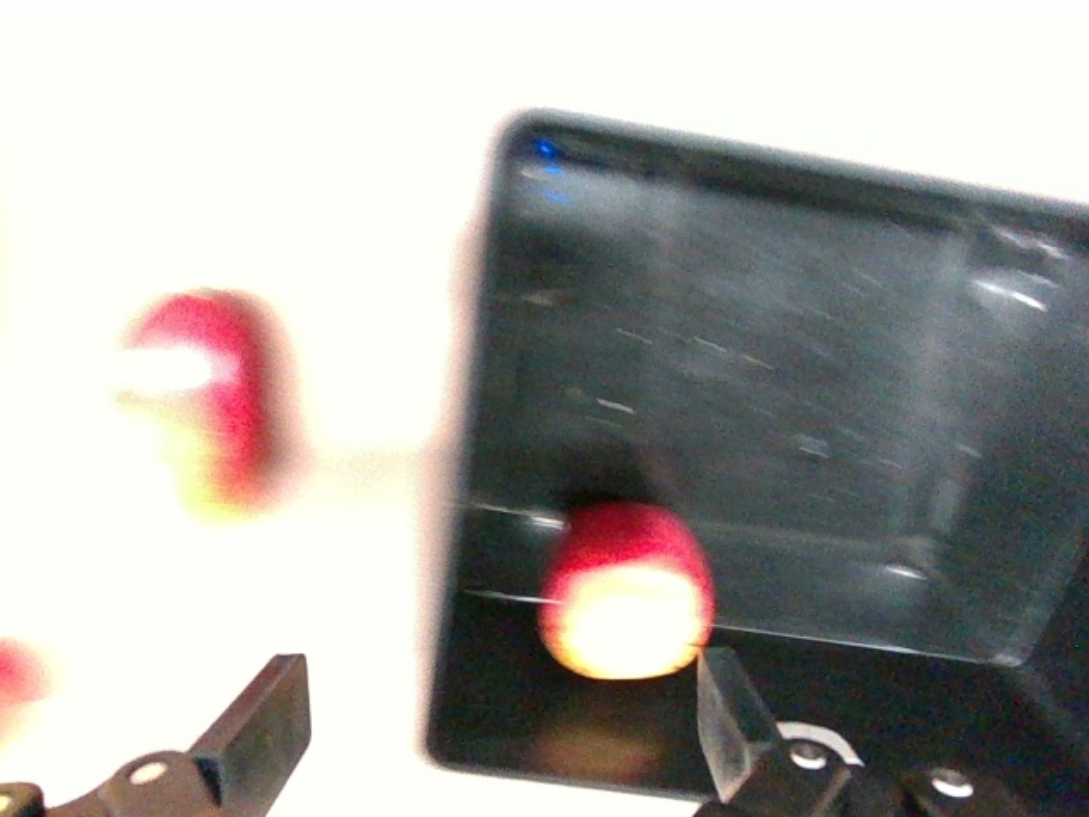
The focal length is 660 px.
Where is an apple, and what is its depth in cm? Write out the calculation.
Pixel: (625, 588)
Endpoints: (627, 502), (627, 678)
Apparent size = 678 - 502 = 176 px
Actual size ≈ 7.9 cm
Distance = focal length × actual size / apparent size = 660 × 7.9 / 176 = 29.6 cm
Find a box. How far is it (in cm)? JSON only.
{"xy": [953, 564], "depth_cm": 33.7}
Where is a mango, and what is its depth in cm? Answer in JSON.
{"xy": [213, 417], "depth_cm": 25.7}
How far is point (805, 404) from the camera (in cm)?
30.5
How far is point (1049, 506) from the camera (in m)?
0.32
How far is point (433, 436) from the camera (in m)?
0.31
